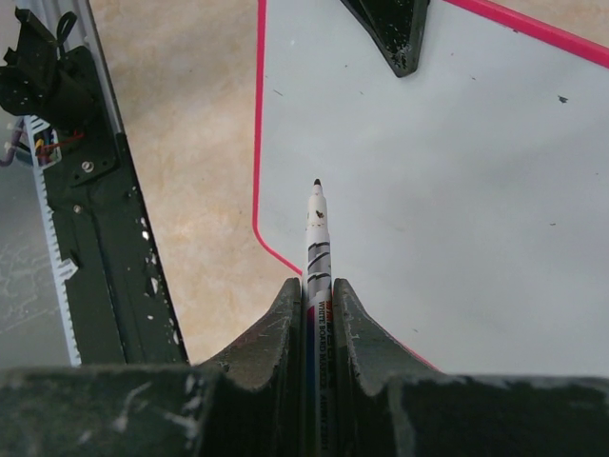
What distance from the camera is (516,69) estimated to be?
0.19 m

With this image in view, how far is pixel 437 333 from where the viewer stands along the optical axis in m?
0.32

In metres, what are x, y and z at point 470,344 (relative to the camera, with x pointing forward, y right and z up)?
(0.302, 0.126, -0.087)

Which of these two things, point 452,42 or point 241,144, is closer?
point 452,42

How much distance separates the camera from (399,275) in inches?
12.56

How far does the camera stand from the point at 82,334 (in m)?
0.48

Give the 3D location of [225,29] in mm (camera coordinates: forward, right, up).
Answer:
(537, -101, 257)

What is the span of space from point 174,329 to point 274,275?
0.413 feet

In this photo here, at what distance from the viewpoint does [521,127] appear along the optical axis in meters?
0.20

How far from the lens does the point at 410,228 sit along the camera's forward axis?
0.29 m

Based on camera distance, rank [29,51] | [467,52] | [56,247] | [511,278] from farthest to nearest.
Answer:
1. [56,247]
2. [29,51]
3. [511,278]
4. [467,52]

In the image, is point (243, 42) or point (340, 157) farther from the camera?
point (243, 42)

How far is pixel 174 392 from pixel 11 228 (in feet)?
2.03

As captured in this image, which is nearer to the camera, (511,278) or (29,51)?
(511,278)

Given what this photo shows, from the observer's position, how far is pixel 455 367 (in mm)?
320

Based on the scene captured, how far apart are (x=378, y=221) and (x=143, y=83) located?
40.4 cm

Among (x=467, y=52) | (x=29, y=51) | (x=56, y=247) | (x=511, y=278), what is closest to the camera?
(x=467, y=52)

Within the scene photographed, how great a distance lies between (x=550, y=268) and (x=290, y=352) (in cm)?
21.4

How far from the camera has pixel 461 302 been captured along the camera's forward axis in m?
0.29

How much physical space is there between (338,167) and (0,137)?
20.67 inches

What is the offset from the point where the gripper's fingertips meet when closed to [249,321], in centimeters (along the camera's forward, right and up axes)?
(28.7, -6.3, -7.6)

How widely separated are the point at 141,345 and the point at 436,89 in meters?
0.40

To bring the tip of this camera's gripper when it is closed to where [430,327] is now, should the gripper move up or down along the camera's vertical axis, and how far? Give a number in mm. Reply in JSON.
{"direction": "down", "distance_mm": 57}

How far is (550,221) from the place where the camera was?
0.725 feet

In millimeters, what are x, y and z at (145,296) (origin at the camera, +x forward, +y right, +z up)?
(472, -178, -76)

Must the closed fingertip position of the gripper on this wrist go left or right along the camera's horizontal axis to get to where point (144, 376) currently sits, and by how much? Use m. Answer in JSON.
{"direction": "left", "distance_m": 0.020}

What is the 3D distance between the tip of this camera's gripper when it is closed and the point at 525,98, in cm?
14.1
